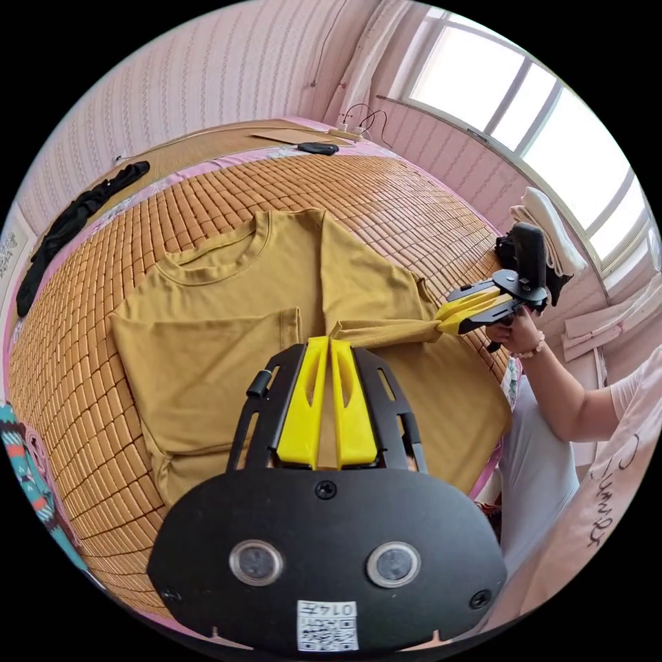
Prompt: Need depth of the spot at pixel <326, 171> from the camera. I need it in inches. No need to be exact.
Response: Roughly 18 in

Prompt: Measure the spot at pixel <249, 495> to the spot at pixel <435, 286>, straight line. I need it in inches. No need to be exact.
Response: Roughly 15 in

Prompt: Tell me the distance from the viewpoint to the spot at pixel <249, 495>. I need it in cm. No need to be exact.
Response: Roughly 4 cm

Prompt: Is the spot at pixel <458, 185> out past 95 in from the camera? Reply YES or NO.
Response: NO

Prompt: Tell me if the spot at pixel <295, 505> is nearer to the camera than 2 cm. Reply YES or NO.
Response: NO

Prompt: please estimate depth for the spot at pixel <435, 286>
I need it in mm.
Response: Roughly 328 mm

